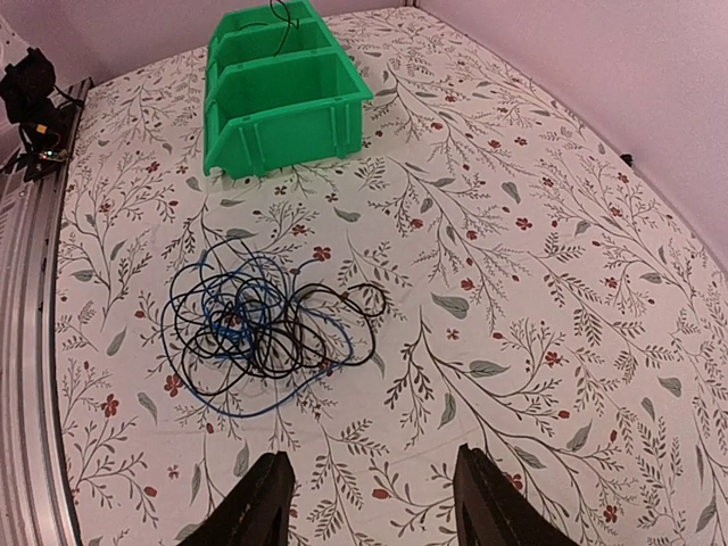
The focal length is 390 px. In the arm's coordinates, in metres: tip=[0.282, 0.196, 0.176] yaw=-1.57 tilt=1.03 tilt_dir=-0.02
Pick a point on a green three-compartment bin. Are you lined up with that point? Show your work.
Green three-compartment bin: at (284, 108)
Going straight down, the gripper lands at: (364, 488)
Error right in the image ≈ -0.071 m
Error up in the image ≈ 0.305 m
Image right, in the arm's axes = (cos(yaw), sin(yaw)) = (cos(-1.57), sin(-1.57)) = (0.001, -1.000)
Image up, in the arm's axes = (-sin(yaw), cos(yaw)) = (1.000, 0.001)
Move = error right × image right + error up × image up = -0.071 × (0.001, -1.000) + 0.305 × (1.000, 0.001) = (0.305, 0.071) m
Target = tip + move = (0.282, 0.196) + (0.305, 0.071) = (0.587, 0.267) m
Length of the move = √(0.305² + 0.071²) = 0.313 m
Lined up (within 0.02 m)? 0.313 ≥ 0.02, so no
